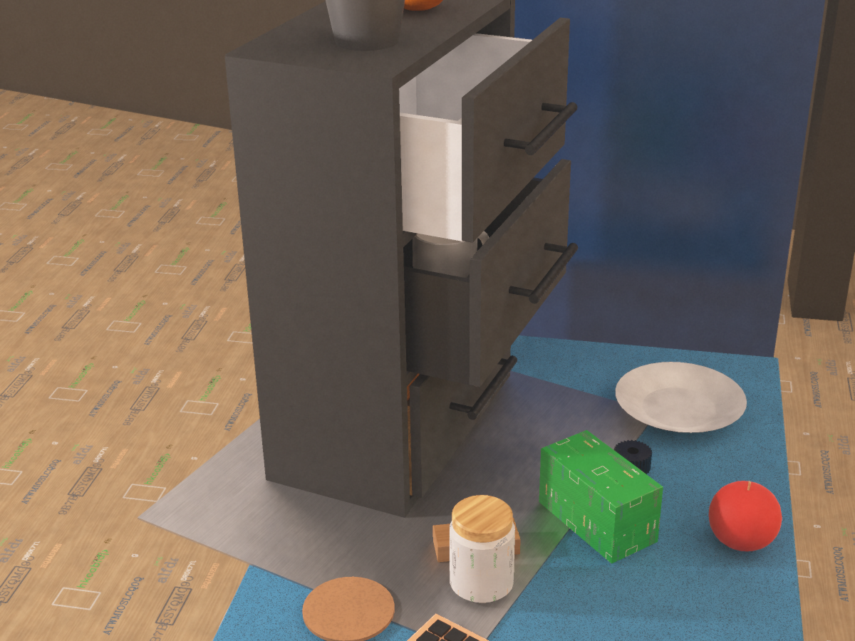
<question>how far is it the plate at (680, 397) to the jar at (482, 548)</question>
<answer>around 0.5m</answer>
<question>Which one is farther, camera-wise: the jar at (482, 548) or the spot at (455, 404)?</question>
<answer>the spot at (455, 404)</answer>
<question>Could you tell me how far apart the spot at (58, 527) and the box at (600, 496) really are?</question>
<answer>around 1.9m</answer>
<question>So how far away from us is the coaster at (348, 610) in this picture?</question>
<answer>around 1.2m</answer>
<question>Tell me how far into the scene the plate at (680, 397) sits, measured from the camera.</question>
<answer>around 1.6m</answer>
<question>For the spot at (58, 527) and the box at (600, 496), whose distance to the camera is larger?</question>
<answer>the spot at (58, 527)</answer>
